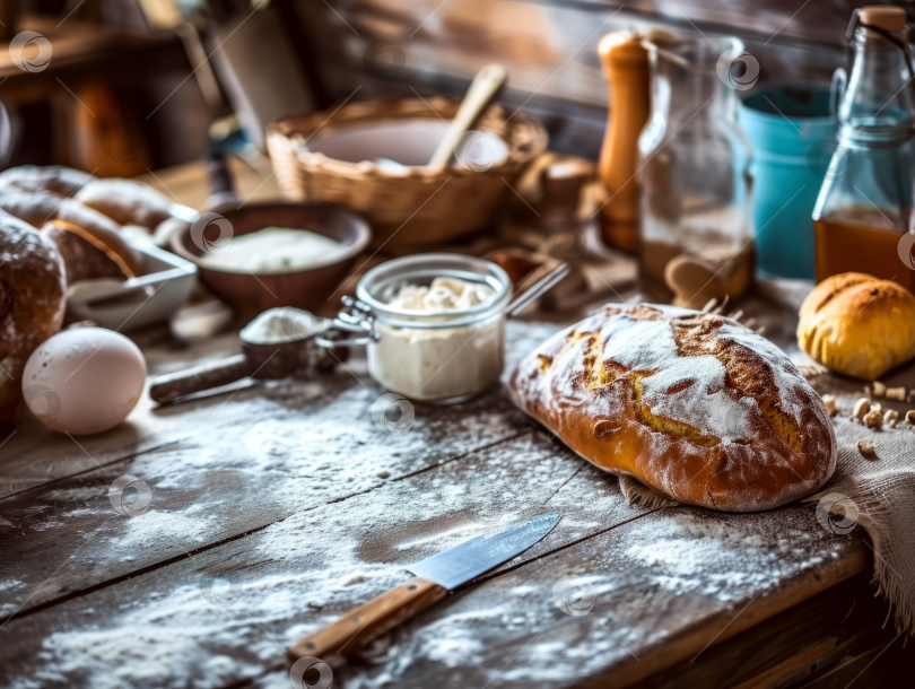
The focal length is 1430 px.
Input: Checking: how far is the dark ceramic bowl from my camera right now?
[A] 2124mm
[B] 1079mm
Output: B
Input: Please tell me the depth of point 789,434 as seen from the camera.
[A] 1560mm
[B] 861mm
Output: B
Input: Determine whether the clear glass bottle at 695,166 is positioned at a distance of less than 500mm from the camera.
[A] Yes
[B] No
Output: B
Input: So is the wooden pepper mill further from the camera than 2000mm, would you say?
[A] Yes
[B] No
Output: B
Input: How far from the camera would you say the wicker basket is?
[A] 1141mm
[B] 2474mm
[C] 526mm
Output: A
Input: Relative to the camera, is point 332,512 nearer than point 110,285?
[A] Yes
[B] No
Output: A
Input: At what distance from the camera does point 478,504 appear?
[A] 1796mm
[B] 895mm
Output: B
